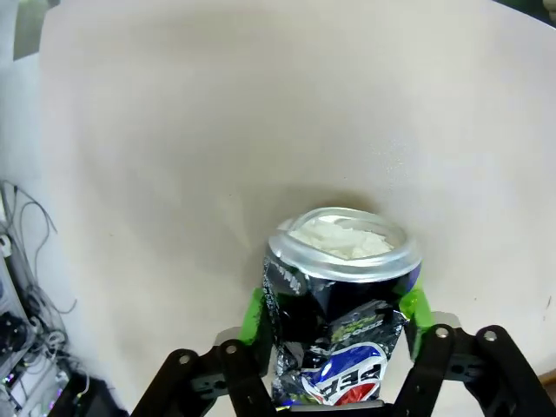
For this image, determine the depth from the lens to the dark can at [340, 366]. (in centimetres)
Around 10.9 cm.
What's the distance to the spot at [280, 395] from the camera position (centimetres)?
The spot at [280, 395] sits about 12.4 cm away.
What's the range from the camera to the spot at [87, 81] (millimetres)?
That's 122 mm.
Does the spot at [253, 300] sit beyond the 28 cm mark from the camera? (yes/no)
no
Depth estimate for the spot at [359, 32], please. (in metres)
Roughly 0.111 m from the viewpoint.
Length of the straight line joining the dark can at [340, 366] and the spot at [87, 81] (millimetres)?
168 mm
